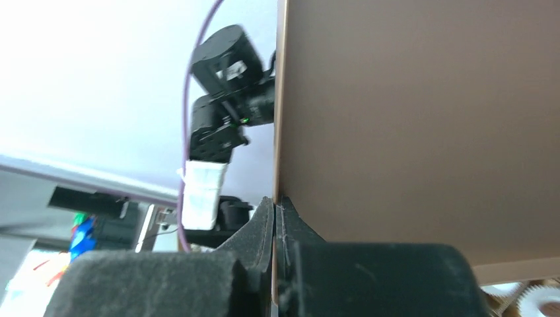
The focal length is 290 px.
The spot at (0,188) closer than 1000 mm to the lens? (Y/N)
N
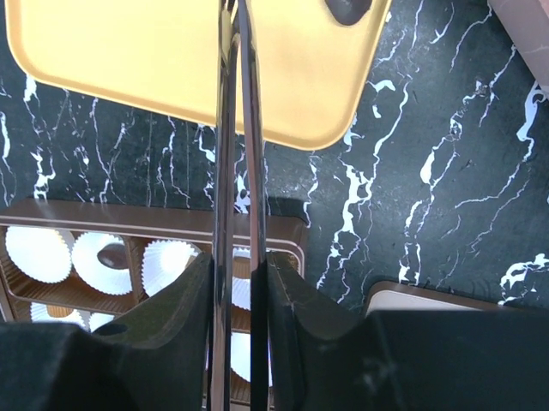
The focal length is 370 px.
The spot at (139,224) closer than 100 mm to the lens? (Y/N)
N
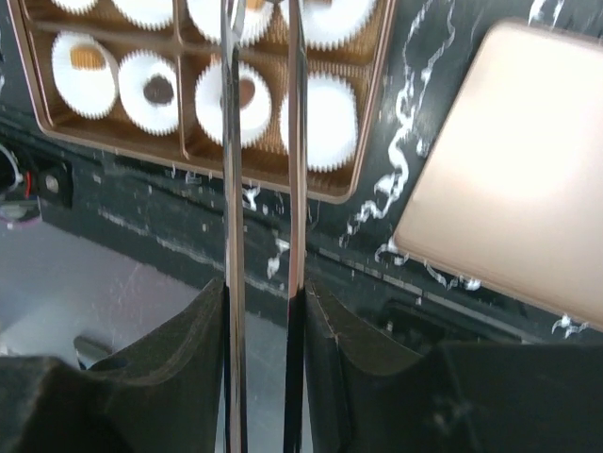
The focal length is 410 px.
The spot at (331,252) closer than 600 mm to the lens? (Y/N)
Y
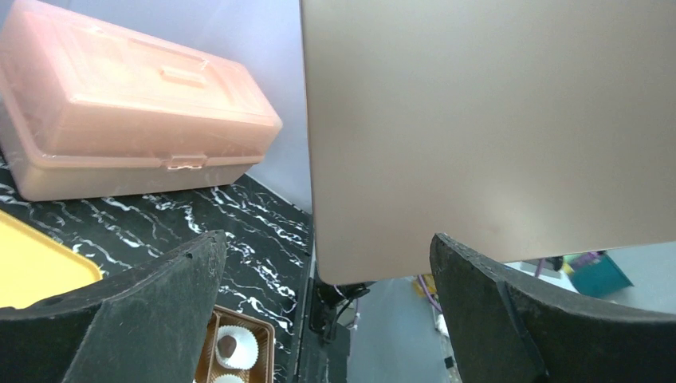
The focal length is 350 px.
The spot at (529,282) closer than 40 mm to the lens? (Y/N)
N
